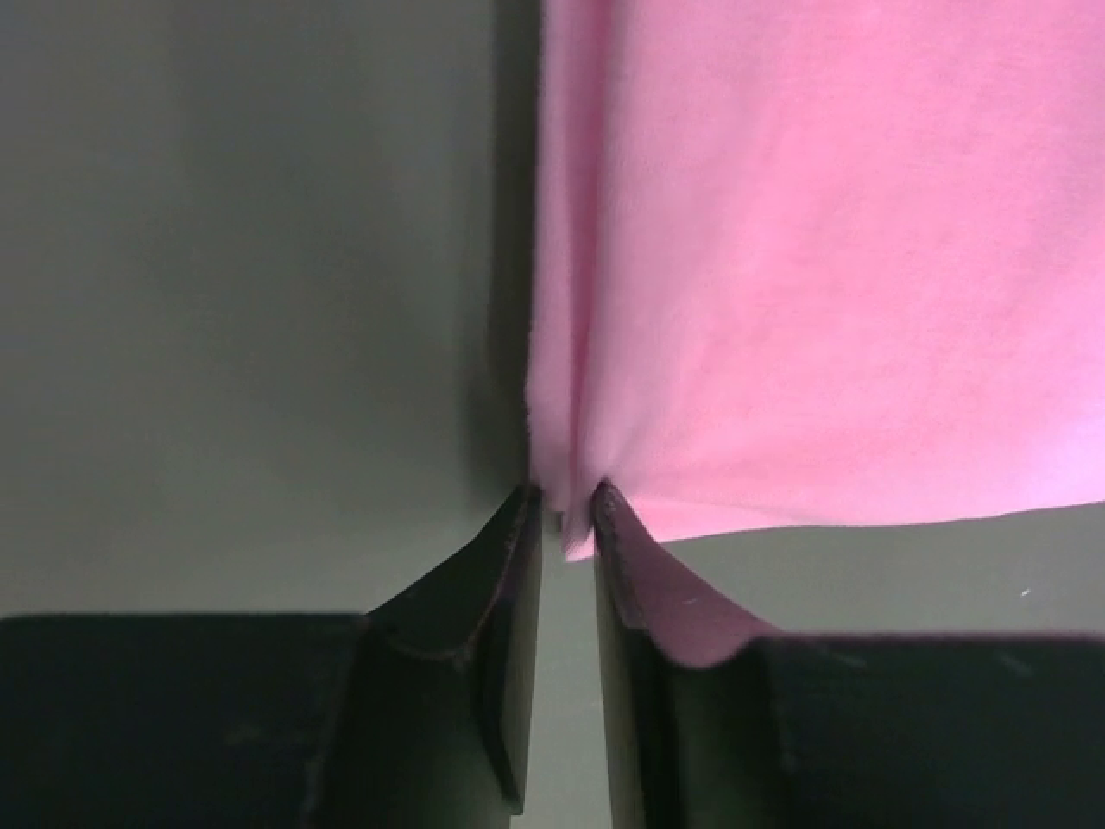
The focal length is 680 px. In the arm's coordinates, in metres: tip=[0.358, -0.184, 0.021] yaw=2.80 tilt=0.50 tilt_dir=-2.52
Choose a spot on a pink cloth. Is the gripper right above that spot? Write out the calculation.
Pink cloth: at (819, 310)
Where the gripper would land: (565, 502)
Error right in the image ≈ 0.047 m
Error up in the image ≈ 0.044 m
Image right, in the arm's axes = (cos(yaw), sin(yaw)) = (cos(2.80), sin(2.80)) = (-0.942, 0.335)
Image up, in the arm's axes = (-sin(yaw), cos(yaw)) = (-0.335, -0.942)
Move = error right * image right + error up * image up = 0.047 * (-0.942, 0.335) + 0.044 * (-0.335, -0.942) = (-0.059, -0.026) m
New position = tip + move = (0.358, -0.184) + (-0.059, -0.026) = (0.299, -0.210) m
Distance to move = sqrt((-0.059)^2 + (-0.026)^2) = 0.064 m
Lined up (within 0.02 m)? 0.064 >= 0.02, so no
